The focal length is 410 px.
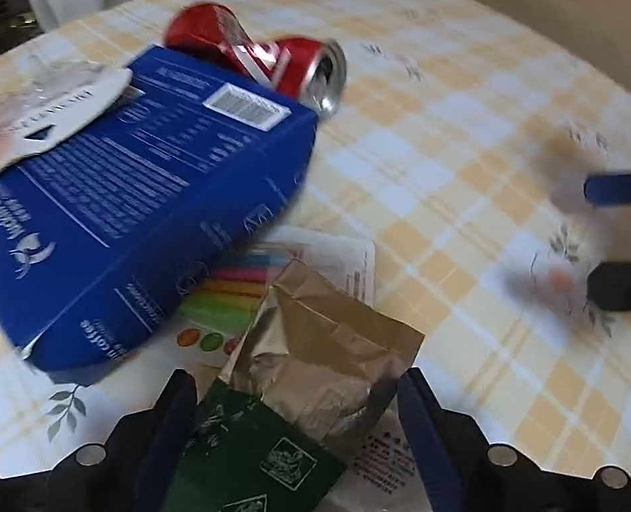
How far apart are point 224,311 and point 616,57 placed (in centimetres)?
73.1

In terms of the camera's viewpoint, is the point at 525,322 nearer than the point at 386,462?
No

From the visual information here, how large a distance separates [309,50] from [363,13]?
265mm

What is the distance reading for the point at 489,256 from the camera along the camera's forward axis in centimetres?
19.2

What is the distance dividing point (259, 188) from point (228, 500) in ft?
0.36

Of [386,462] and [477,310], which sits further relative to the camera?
[477,310]

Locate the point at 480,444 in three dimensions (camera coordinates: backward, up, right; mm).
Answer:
(-80, -42, 38)

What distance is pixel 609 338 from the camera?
171mm

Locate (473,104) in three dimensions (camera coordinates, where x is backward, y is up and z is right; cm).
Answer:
(-28.8, 11.8, 12.4)

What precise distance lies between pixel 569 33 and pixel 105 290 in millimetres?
770

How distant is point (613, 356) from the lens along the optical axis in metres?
0.17

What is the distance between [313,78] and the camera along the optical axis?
192mm

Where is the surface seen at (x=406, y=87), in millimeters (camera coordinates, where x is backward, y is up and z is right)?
(-286, 127, 69)

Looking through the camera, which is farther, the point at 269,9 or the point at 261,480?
the point at 269,9

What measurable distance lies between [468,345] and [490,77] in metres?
0.28

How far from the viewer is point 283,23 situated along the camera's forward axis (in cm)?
34.1

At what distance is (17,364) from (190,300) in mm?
78

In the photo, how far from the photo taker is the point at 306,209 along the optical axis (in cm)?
19.5

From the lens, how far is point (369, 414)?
11.1 cm

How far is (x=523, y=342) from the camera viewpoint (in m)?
0.16

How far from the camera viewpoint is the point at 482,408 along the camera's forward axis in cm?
14.4

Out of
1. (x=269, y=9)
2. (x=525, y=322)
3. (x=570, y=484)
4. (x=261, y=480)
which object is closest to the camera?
(x=570, y=484)

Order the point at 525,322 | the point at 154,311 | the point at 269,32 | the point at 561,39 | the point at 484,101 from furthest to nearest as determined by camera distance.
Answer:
the point at 561,39, the point at 269,32, the point at 484,101, the point at 525,322, the point at 154,311
